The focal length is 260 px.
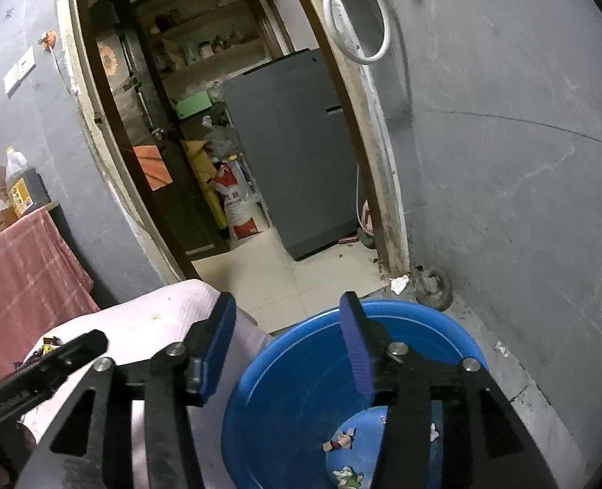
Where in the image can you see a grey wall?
(519,178)

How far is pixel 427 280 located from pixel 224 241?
3.945 ft

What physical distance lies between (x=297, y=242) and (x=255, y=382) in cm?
91.2

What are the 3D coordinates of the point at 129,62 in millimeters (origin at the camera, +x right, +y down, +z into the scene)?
(-949, -1027, 927)

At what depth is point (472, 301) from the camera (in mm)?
637

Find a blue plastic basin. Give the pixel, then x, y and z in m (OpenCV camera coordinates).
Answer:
(301,387), at (0.004, 0.201, 0.321)

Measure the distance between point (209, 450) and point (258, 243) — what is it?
1350mm

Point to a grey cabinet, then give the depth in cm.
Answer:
(293, 148), 96.5 cm

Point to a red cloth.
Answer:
[9,274]

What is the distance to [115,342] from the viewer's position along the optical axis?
240 millimetres

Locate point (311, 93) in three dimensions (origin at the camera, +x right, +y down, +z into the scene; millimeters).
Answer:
(48, -591, 890)

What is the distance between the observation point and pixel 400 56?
500mm

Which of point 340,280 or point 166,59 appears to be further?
point 166,59

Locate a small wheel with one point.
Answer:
(432, 286)

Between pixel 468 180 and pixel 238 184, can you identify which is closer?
pixel 468 180

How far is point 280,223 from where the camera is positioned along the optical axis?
3.609 ft

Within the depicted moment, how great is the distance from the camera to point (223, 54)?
4.627 feet

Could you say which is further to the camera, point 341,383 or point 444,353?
point 341,383

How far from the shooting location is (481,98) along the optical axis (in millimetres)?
344

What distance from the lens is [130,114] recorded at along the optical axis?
42.44 inches

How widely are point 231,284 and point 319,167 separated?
2.300ft

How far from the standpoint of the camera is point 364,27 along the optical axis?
1.564 feet
